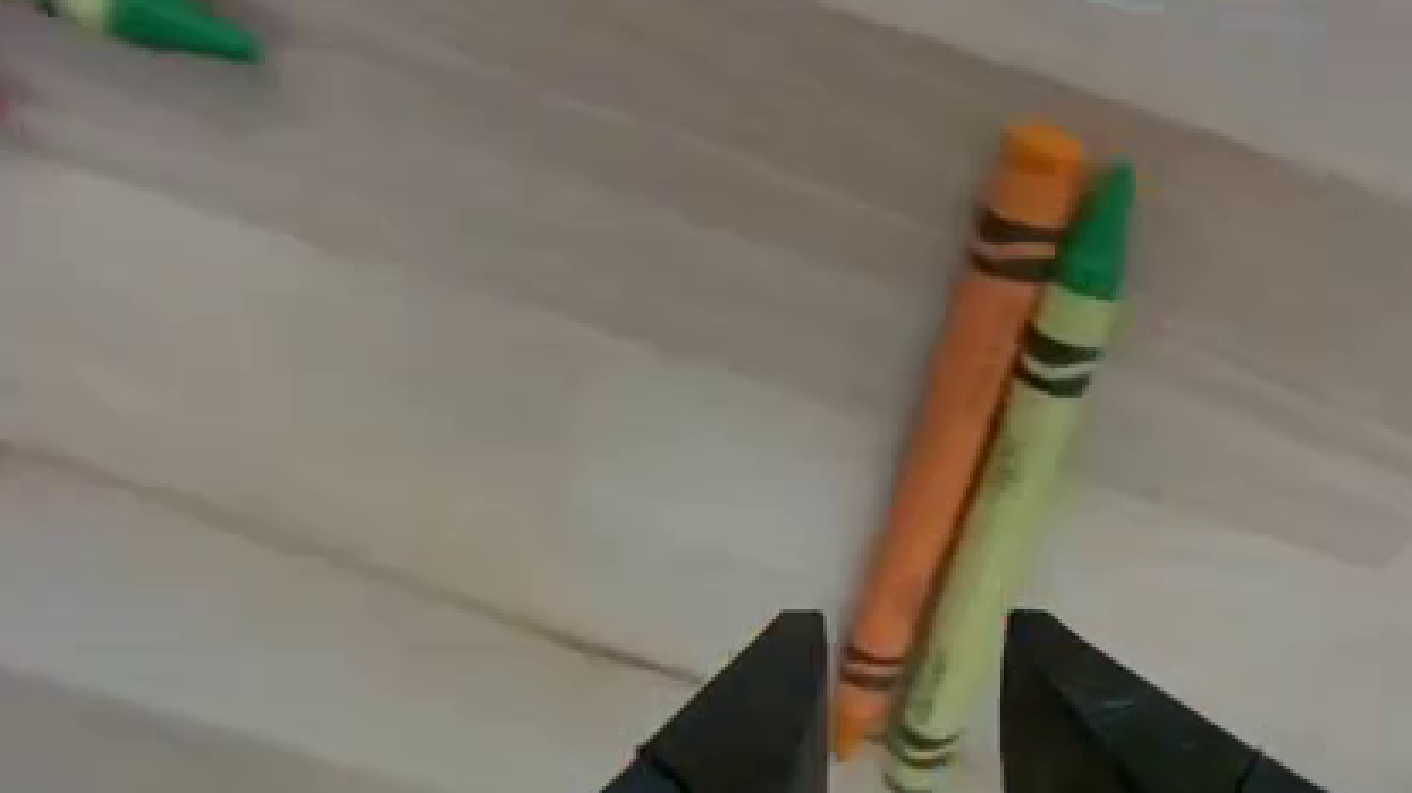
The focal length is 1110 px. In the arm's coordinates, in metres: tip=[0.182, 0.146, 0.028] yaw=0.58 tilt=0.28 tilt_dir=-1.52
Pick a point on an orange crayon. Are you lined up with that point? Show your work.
Orange crayon: at (944, 423)
Spot straight below the gripper: (967, 483)
Gap right in the image ≈ -0.003 m
Gap up in the image ≈ 0.008 m
Image right, in the arm's axes = (cos(yaw), sin(yaw)) = (cos(0.58), sin(0.58)) = (0.836, 0.548)
Image up, in the arm's axes = (-sin(yaw), cos(yaw)) = (-0.548, 0.836)
Move = gap right × image right + gap up × image up = -0.003 × (0.836, 0.548) + 0.008 × (-0.548, 0.836) = (-0.007, 0.005) m
New position = tip + move = (0.182, 0.146) + (-0.007, 0.005) = (0.175, 0.151) m
Length of the move = √((-0.007)² + 0.005²) = 0.009 m
Lined up (within 0.02 m)? 0.009 < 0.02, so yes
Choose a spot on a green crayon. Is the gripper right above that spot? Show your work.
Green crayon: at (1015, 464)
Spot straight below the gripper: (967, 483)
Gap right in the image ≈ 0.006 m
Gap up in the image ≈ 0.003 m
Image right, in the arm's axes = (cos(yaw), sin(yaw)) = (cos(0.58), sin(0.58)) = (0.836, 0.548)
Image up, in the arm's axes = (-sin(yaw), cos(yaw)) = (-0.548, 0.836)
Move = gap right × image right + gap up × image up = 0.006 × (0.836, 0.548) + 0.003 × (-0.548, 0.836) = (0.003, 0.006) m
New position = tip + move = (0.182, 0.146) + (0.003, 0.006) = (0.185, 0.152) m
Length of the move = √(0.003² + 0.006²) = 0.007 m
Lined up (within 0.02 m)? 0.007 < 0.02, so yes
